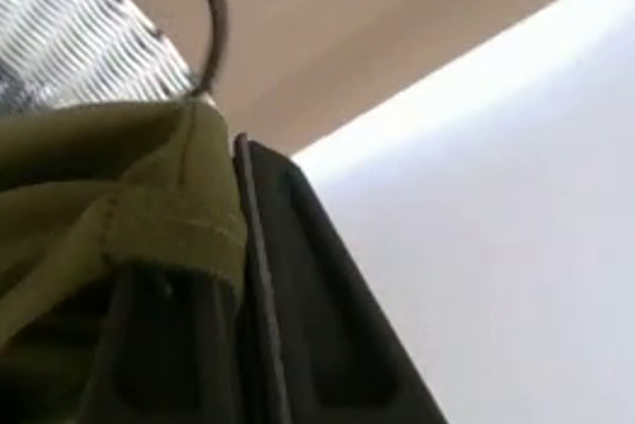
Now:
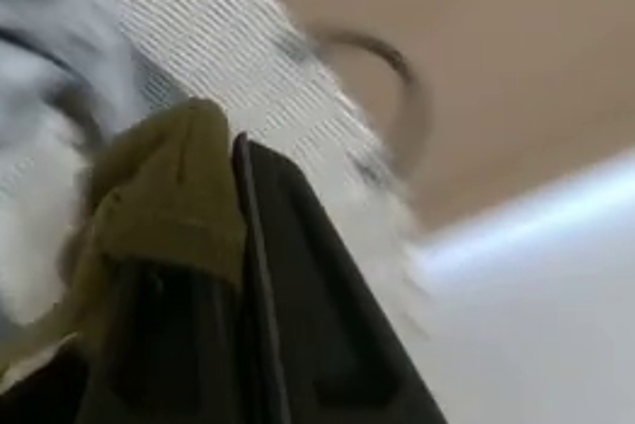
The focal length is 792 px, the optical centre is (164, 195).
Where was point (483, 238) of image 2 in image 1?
[359, 137]
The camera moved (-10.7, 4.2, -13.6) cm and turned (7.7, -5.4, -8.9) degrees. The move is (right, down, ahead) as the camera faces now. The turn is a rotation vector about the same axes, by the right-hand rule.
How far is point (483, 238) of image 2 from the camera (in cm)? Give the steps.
Same point in image 1: (359, 137)
Lens distortion: small
With the camera's turn undone = (359, 137) rotated by (-7.7, 5.4, 8.9) degrees = (439, 281)
Parallax in x = 439 − 483 = -44 px
Pixels from centre = 439 − 164 = 275 px
Depth = (focal length × move right − pixels from centre × move ahead) / parallax = (792 × (-10.7) − 275 × (-13.6)) / (-44) = (-8474.4 − (-3740)) / (-44) = -4734.4 / (-44) = 107.6 cm
